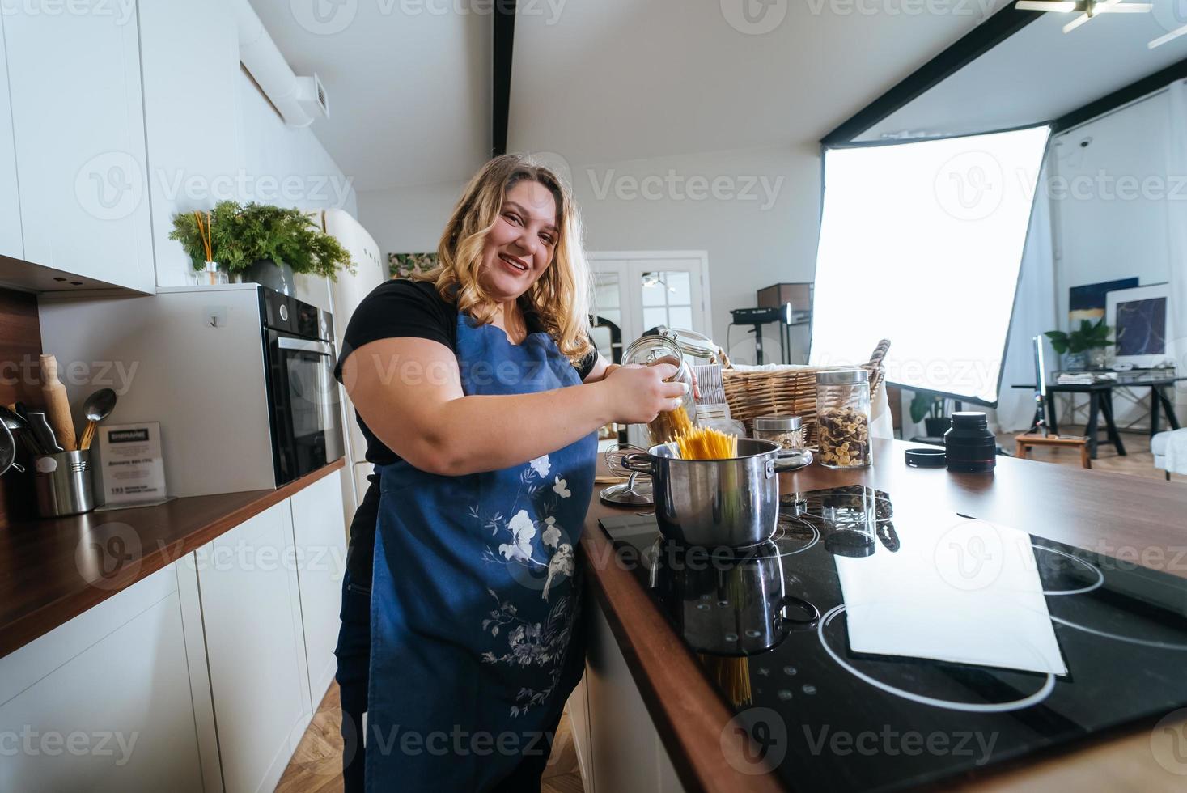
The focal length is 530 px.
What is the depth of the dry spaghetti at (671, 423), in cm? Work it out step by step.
Edge pixels: (649, 438), (693, 422)
True span: about 7.6 cm
Span in the image = sqrt((693 - 649)^2 + (438 - 422)^2) = 47 px
Depth = focal length * true span / span in the image = 530 * 7.6 / 47 = 85.7 cm
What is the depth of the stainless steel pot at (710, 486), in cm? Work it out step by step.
Edge pixels: (623, 463), (775, 463)
True span: about 18.9 cm
Span in the image = 775 - 623 = 152 px
Depth = focal length * true span / span in the image = 530 * 18.9 / 152 = 65.9 cm
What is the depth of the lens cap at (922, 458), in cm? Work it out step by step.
Edge pixels: (904, 458), (945, 458)
True span: about 8.8 cm
Span in the image = 945 - 904 = 41 px
Depth = focal length * true span / span in the image = 530 * 8.8 / 41 = 113.8 cm
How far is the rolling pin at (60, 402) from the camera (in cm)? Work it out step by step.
Edge pixels: (46, 353), (67, 451)
True span: about 23.4 cm
Span in the image = sqrt((67 - 46)^2 + (451 - 353)^2) = 100 px
Depth = focal length * true span / span in the image = 530 * 23.4 / 100 = 124.0 cm
